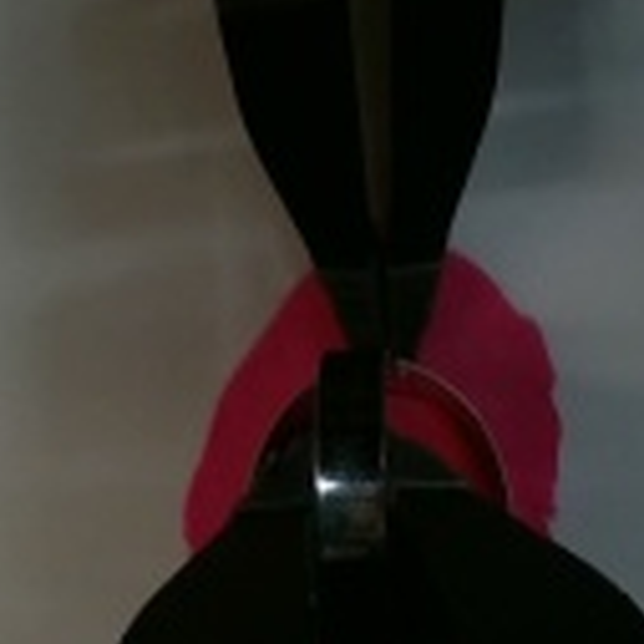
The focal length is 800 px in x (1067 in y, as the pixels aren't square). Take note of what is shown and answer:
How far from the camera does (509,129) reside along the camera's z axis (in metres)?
0.19

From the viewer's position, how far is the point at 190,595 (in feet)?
0.29

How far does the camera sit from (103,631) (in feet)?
0.62

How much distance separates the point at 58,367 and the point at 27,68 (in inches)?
2.34

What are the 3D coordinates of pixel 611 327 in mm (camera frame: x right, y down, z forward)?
(66, 1, 184)

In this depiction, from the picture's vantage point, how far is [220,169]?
0.651ft

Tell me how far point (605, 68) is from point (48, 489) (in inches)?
6.10

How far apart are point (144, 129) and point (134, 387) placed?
49mm

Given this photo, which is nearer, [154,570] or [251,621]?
[251,621]

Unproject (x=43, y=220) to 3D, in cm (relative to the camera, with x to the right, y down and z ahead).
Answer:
(-7.1, -1.9, 20.2)

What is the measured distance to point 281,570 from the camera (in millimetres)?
95

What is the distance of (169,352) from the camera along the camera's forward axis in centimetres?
19.5

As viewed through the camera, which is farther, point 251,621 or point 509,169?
point 509,169

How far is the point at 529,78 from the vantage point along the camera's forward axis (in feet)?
0.63

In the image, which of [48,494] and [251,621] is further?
[48,494]

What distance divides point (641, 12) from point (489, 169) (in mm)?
45

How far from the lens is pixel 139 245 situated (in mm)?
199

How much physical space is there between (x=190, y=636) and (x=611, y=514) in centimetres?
12.6

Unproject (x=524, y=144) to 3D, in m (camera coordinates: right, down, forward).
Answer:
(0.048, -0.031, 0.191)

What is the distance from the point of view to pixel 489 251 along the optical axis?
0.19 meters

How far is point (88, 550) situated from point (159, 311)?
0.156 feet
